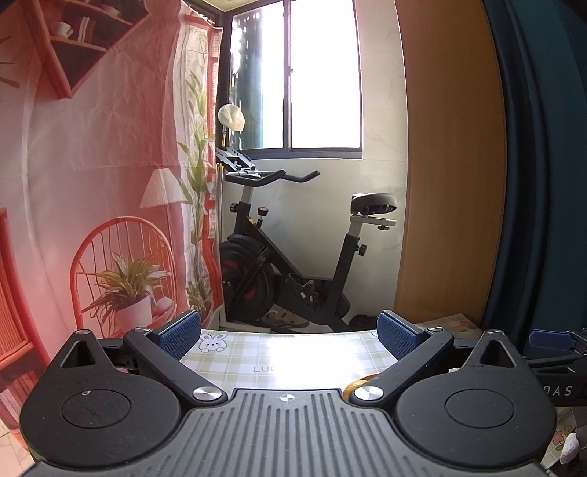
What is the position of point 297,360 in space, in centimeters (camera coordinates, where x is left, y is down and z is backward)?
(-2.2, 25.1, -57.6)

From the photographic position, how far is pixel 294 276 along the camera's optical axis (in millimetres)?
1147

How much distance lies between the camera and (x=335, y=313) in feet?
4.181

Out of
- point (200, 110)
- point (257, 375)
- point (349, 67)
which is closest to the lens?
point (257, 375)

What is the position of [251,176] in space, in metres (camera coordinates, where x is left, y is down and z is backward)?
(0.149, -0.297, -1.124)

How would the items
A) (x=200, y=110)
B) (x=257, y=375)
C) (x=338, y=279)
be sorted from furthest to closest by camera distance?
1. (x=338, y=279)
2. (x=200, y=110)
3. (x=257, y=375)

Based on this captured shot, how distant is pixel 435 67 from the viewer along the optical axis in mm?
580

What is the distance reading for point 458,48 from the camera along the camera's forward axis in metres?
0.526

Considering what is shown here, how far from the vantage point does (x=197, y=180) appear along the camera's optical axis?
104.8cm

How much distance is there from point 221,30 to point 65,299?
1.347 m

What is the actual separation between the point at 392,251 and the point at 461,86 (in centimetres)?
105.6

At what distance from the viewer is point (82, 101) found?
1.482 ft

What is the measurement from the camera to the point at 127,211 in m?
0.658

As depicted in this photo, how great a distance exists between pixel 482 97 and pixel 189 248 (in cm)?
114.0

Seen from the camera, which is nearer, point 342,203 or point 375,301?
point 342,203

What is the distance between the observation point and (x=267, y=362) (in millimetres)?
569

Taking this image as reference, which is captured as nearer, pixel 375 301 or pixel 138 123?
pixel 138 123

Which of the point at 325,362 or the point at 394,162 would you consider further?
the point at 394,162

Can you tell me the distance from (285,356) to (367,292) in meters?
1.076

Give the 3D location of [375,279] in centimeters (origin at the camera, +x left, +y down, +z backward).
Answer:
(-51.2, 18.5, -153.5)

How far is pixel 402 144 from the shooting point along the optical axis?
122.2 centimetres

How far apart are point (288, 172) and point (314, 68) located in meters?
0.702

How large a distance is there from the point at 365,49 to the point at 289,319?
5.222 ft
